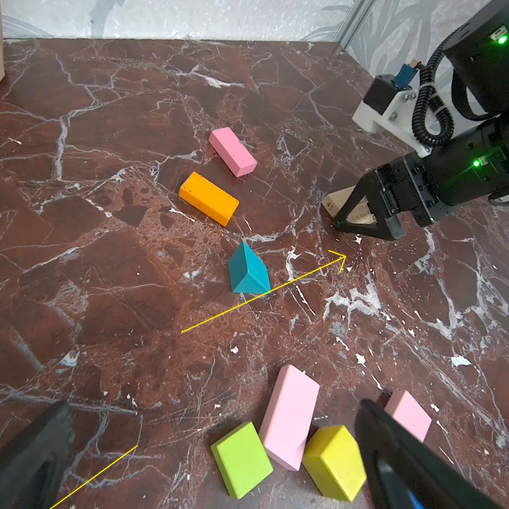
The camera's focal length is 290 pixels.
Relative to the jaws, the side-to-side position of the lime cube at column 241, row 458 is 2.0 centimetres right.
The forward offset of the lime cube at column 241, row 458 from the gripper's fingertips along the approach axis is 5.1 centimetres.
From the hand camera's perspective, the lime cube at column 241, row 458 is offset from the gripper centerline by 11.2 centimetres down.
